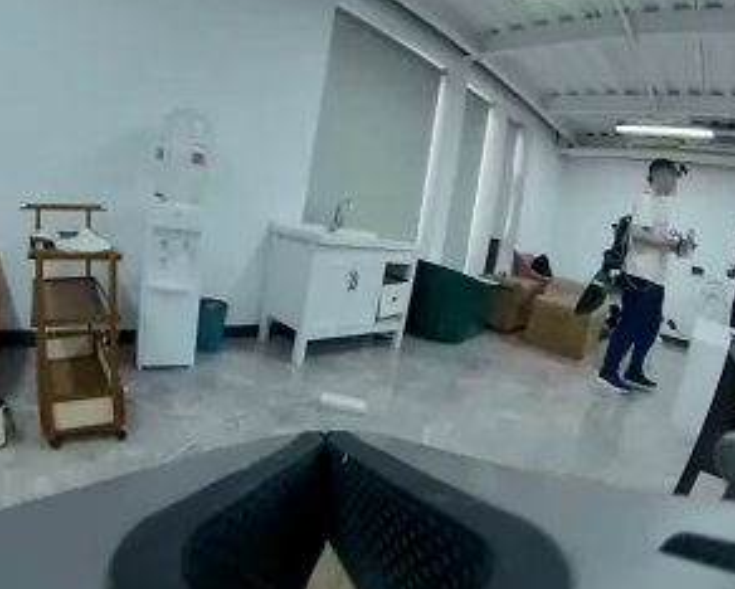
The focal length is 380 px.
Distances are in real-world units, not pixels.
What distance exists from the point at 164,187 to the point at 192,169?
16.2 cm

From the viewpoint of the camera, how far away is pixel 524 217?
485.9cm

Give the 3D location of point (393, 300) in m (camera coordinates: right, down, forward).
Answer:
(0.184, 0.045, 2.663)

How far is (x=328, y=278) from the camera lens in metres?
2.19

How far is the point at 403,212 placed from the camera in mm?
3406

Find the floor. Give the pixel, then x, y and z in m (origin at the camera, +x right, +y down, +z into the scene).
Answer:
(245, 409), at (-0.525, 0.513, 1.603)

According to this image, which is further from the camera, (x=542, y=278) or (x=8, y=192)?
(x=542, y=278)

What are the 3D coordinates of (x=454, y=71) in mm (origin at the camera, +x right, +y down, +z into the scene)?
(895, -2143, 3327)

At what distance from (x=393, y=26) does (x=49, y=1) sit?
96.95 inches

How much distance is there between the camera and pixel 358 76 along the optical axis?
8.629ft

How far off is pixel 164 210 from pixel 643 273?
3.05 m

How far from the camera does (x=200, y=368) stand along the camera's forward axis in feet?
6.12

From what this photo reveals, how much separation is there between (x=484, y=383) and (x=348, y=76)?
237.8 centimetres

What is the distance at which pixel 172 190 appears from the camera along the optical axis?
1630 mm

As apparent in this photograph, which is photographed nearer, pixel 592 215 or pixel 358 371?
pixel 358 371

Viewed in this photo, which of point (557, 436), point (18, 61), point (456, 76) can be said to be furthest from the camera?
point (456, 76)

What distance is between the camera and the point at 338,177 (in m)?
2.75

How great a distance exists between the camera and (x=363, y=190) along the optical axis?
296.2 cm
